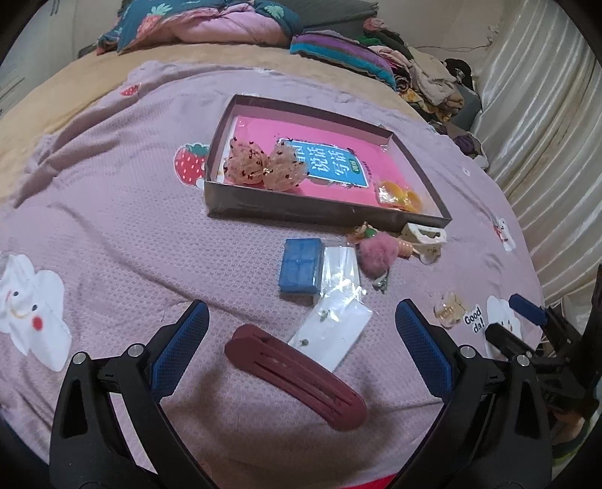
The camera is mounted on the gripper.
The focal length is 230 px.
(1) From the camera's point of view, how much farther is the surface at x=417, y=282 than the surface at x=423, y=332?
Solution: Close to 15.2 centimeters.
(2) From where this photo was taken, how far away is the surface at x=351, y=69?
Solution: That's 93.8 centimeters.
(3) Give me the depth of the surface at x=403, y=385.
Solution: I'd estimate 16.0 centimeters.
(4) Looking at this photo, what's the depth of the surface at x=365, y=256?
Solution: Roughly 20.6 centimeters from the viewpoint.
